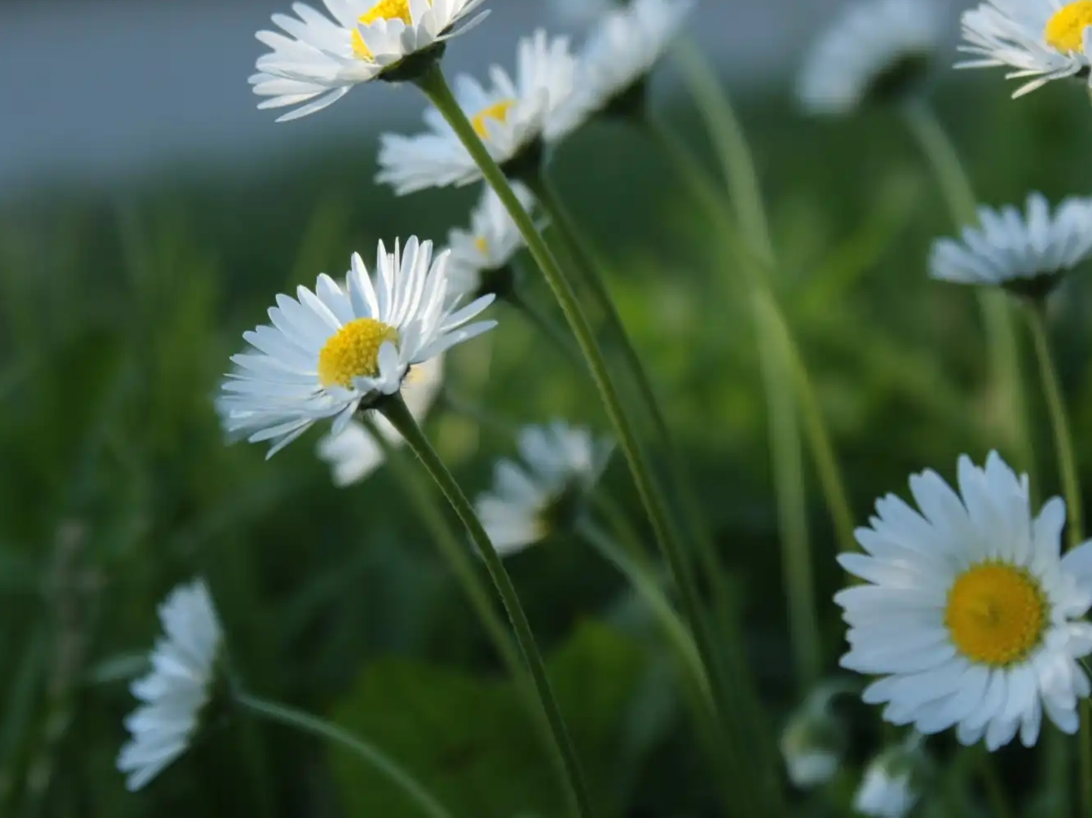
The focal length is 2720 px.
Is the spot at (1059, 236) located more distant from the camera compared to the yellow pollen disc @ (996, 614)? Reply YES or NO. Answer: YES
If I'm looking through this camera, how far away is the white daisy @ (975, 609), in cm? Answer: About 23.0 cm
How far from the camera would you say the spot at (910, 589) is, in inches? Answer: About 9.1 in
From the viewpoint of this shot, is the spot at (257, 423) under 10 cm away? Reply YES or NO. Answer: NO
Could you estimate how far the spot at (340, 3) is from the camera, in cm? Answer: About 26.4 cm
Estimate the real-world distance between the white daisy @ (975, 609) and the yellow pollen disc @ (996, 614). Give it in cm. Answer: About 0.2 cm
